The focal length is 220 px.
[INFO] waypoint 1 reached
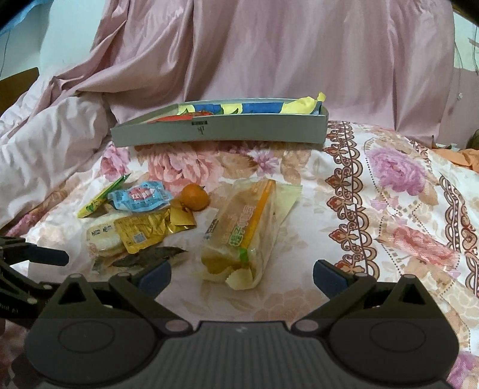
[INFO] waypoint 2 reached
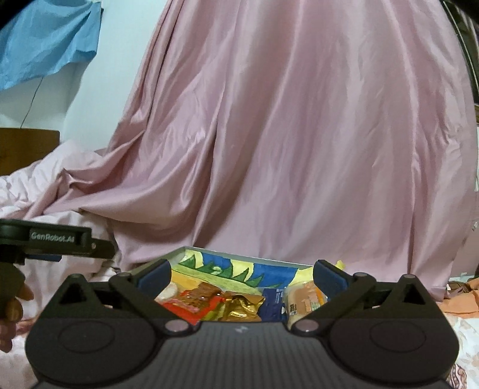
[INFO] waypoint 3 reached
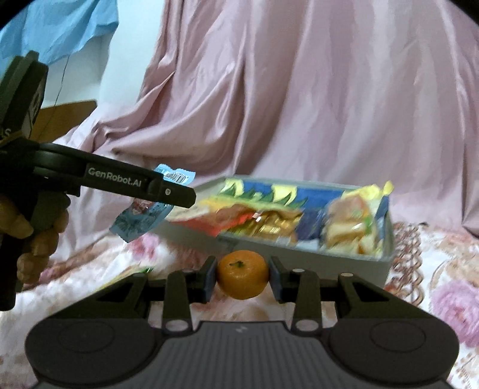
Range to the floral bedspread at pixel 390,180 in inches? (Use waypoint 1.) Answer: ~9.3 inches.
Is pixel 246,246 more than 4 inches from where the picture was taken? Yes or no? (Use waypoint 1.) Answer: Yes.
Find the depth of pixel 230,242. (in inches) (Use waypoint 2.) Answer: ~23.4 inches.
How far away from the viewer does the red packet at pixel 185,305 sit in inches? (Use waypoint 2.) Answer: ~10.6 inches.
